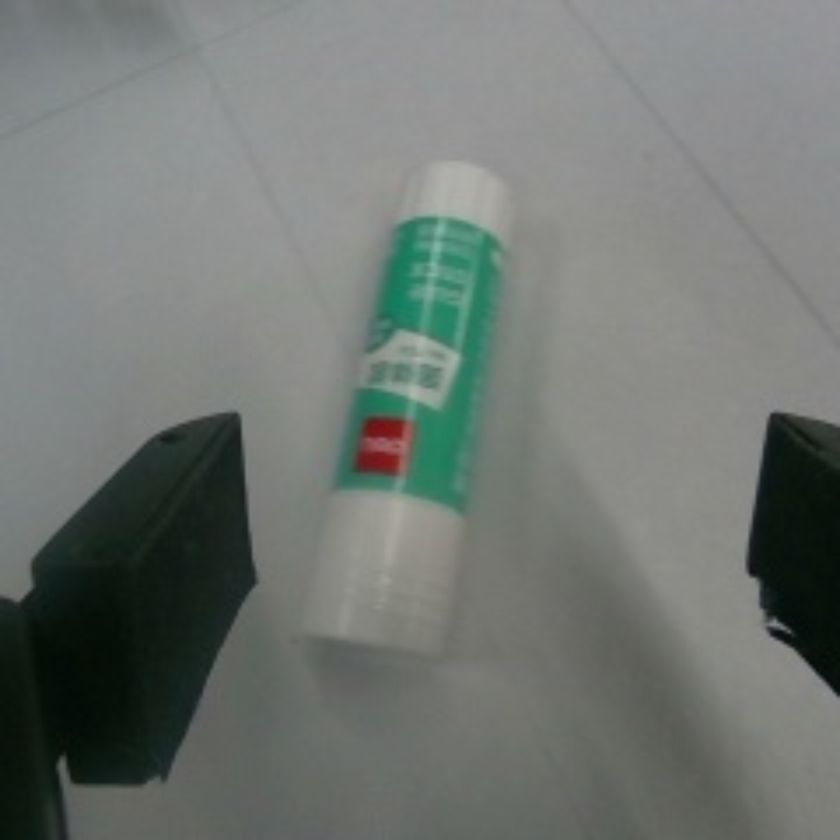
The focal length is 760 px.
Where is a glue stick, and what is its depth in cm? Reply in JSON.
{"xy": [393, 512], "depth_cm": 12.7}
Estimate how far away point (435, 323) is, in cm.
13.7
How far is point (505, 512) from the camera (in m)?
0.153
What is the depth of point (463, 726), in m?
0.141
